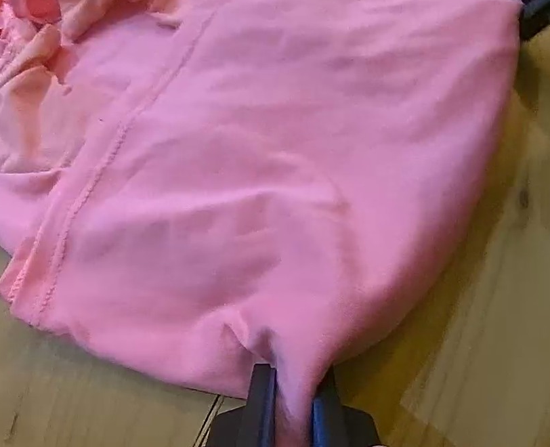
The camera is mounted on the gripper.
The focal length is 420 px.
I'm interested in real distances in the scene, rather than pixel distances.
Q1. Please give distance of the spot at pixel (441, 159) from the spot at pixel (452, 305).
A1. 54 mm

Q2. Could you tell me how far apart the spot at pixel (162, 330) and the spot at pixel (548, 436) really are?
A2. 149 mm

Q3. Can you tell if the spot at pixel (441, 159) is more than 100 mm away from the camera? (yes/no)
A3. Yes

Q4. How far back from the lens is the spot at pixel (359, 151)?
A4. 147 mm

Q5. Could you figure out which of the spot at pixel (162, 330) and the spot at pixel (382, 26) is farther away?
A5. The spot at pixel (382, 26)

